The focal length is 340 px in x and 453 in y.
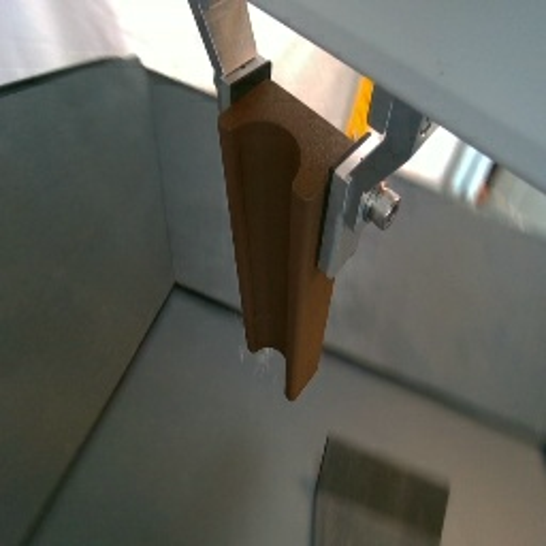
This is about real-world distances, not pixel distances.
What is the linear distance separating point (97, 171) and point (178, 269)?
0.422 ft

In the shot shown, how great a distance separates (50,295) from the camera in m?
0.282

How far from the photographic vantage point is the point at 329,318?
42.8 cm

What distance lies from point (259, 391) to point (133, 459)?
137 mm

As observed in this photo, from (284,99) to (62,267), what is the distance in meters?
0.257

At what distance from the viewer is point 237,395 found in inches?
14.17

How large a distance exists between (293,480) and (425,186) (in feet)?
1.124

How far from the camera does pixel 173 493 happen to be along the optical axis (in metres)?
0.282

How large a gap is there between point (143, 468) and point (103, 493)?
3.3 cm

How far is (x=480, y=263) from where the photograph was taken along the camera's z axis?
449 millimetres

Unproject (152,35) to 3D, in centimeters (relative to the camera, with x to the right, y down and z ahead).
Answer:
(-17.9, -28.2, 51.9)

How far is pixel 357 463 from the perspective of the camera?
30.8cm

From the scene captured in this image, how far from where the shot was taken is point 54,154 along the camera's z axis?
314 mm

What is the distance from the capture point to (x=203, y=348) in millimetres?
388

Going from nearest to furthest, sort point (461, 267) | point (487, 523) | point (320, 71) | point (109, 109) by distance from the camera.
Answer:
point (487, 523), point (109, 109), point (461, 267), point (320, 71)

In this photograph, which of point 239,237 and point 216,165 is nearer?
point 239,237

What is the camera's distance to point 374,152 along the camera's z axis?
0.098 meters

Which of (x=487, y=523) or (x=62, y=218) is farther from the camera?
(x=487, y=523)

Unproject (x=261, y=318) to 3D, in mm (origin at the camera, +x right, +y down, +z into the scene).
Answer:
(-4, 22, 226)

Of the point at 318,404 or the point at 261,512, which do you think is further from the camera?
the point at 318,404

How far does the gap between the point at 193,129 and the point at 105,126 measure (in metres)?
0.117

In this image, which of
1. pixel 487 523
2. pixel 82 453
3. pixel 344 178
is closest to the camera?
pixel 344 178

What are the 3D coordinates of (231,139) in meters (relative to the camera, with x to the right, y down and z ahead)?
(-0.014, -0.039, 0.128)
